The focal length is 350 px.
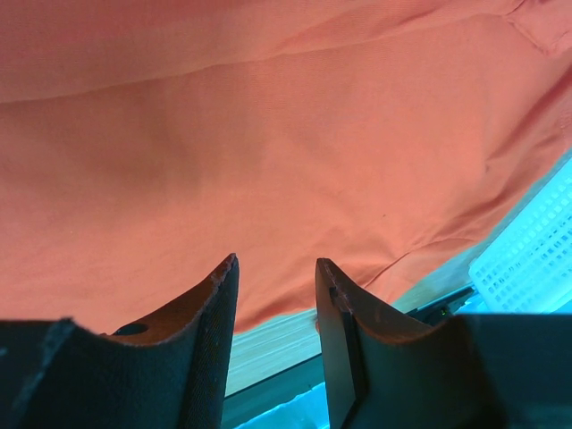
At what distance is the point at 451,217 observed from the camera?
13.70 inches

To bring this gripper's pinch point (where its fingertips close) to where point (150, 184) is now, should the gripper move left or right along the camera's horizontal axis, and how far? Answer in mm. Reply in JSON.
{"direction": "left", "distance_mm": 56}

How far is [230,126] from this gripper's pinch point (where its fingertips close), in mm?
61

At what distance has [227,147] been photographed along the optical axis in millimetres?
158

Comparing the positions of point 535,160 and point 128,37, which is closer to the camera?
point 128,37

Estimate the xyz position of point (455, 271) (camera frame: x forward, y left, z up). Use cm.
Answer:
(50.7, -24.5, -8.0)

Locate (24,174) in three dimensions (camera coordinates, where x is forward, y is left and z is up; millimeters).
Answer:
(122, 93, 15)

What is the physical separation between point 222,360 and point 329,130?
127 millimetres

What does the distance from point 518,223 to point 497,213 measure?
123 millimetres

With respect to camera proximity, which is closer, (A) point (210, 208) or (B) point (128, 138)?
(B) point (128, 138)

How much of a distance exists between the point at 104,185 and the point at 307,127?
95 mm

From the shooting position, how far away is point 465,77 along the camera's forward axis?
0.687 feet

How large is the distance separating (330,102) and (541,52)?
0.159m

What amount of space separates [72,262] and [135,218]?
35 millimetres

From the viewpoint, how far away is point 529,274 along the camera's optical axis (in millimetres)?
437

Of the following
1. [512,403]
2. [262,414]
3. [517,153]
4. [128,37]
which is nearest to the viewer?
[512,403]

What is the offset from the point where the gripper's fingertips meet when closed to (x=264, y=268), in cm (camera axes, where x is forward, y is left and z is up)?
(9.4, 1.2, -1.8)

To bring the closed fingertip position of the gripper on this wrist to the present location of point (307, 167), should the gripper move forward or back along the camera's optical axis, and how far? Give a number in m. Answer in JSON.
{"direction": "forward", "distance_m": 0.045}

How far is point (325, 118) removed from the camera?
177mm

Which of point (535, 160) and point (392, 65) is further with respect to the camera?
point (535, 160)

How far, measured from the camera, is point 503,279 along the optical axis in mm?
467

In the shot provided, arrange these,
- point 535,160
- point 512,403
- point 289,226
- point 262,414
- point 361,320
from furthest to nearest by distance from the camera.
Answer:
point 262,414 → point 535,160 → point 289,226 → point 361,320 → point 512,403

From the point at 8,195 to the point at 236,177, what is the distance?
0.296 ft

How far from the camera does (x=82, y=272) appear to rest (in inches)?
6.49

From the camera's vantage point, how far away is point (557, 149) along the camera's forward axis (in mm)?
337

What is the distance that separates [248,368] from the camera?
358 millimetres

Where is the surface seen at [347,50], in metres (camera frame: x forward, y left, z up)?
(0.155, -0.027, 0.074)
